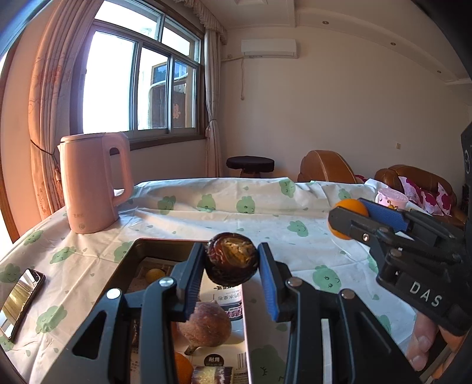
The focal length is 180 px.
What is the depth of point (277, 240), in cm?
31.7
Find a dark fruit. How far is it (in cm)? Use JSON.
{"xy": [232, 258], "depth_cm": 10.4}
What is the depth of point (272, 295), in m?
0.074
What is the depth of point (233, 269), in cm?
10.1
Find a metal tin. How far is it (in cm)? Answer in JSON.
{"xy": [153, 246], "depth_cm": 24.4}
